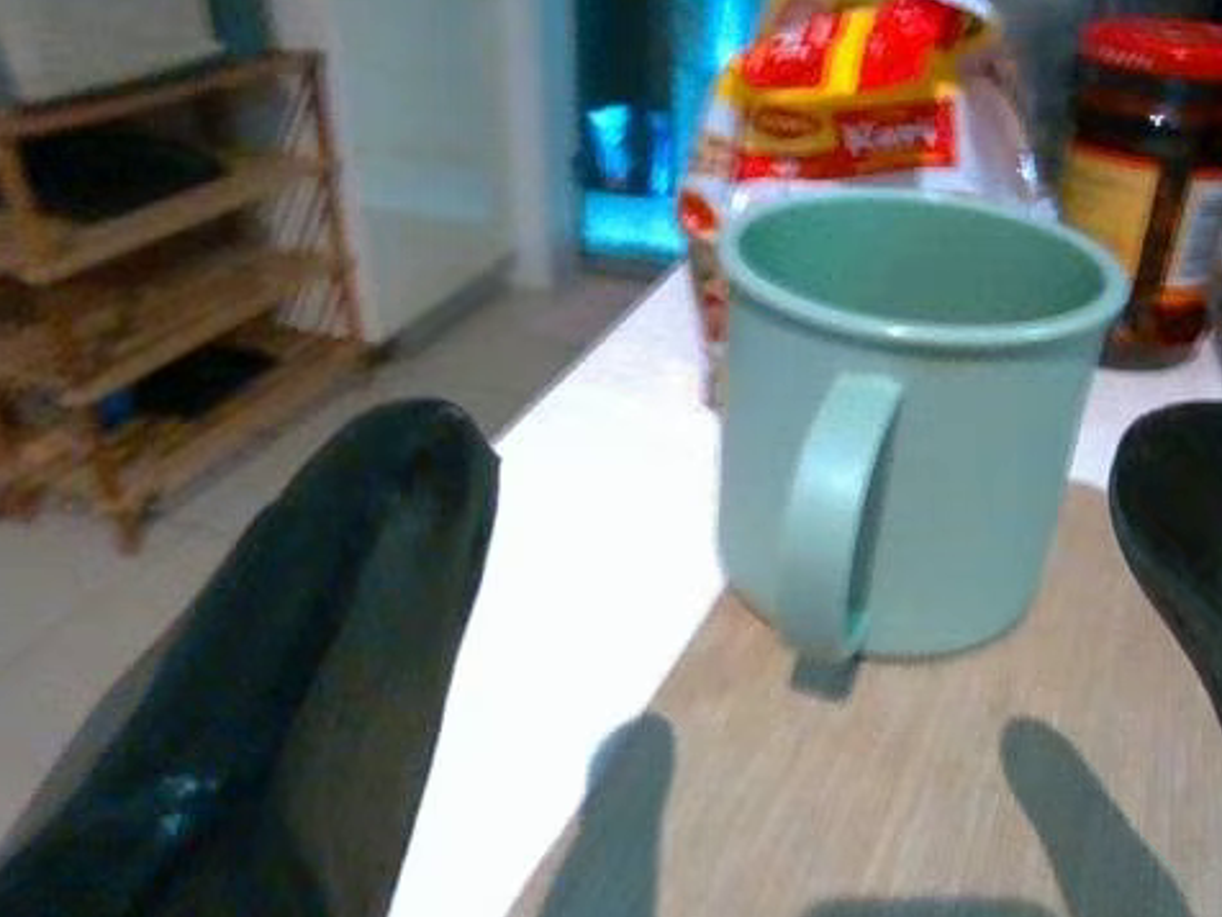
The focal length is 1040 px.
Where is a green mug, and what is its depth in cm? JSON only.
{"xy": [915, 332], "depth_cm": 18.3}
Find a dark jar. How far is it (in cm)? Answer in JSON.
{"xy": [1171, 88], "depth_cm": 30.7}
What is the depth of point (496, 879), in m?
0.171
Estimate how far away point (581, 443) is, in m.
0.293
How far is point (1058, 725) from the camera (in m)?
0.200
